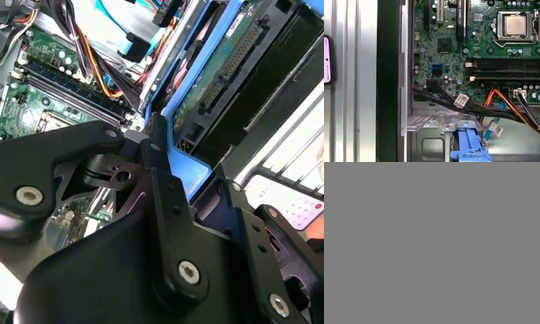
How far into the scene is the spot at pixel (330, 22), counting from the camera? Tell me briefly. Around 40.8 centimetres.
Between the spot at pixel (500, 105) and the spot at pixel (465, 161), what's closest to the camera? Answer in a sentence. I'd say the spot at pixel (465, 161).
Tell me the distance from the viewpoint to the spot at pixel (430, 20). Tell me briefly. Approximately 37.2 centimetres.
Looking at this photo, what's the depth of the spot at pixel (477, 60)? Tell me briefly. 35.7 centimetres, roughly.
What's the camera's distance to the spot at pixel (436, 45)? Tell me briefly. 37.1 centimetres or so.
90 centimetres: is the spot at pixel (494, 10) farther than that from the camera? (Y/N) N
